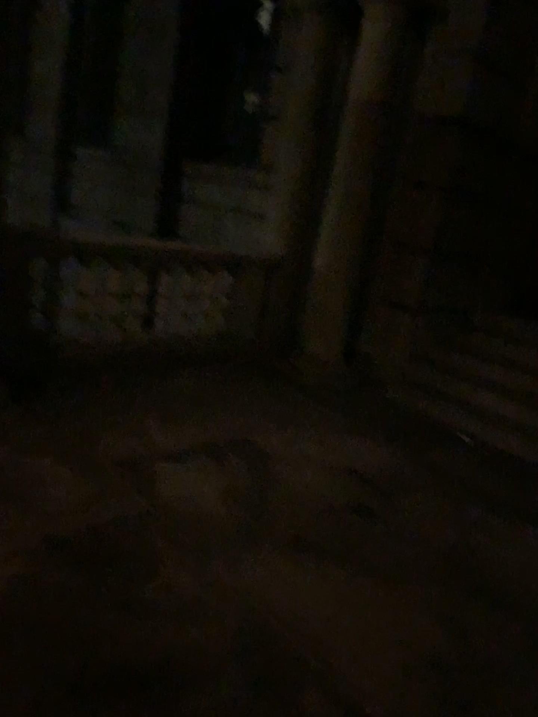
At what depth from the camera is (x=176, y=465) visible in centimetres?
327

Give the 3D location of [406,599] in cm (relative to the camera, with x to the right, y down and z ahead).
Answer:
(57, 102, 244)

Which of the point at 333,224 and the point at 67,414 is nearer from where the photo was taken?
the point at 67,414

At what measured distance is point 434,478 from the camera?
3.65 m

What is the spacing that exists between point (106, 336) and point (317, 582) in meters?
2.73

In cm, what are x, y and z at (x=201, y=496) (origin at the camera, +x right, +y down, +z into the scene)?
(-33, 73, 299)

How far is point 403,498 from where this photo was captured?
10.9ft

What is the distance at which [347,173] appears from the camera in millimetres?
4805

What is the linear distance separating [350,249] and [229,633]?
11.3ft

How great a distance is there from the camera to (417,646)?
2172 mm

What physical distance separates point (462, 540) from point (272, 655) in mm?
1384

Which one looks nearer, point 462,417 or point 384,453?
point 384,453

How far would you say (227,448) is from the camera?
11.8ft

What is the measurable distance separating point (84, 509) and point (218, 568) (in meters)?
0.70

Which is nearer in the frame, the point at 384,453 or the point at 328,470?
the point at 328,470

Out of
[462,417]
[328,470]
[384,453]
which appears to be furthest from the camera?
[462,417]

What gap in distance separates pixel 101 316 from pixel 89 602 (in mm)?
2684

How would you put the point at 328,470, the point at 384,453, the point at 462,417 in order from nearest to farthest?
the point at 328,470, the point at 384,453, the point at 462,417

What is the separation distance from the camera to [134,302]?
4.63 metres

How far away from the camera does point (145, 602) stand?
216cm

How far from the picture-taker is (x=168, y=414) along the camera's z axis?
13.0ft

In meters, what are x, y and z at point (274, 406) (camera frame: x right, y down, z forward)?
(0.05, 0.42, 4.48)

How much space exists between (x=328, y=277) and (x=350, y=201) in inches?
25.1
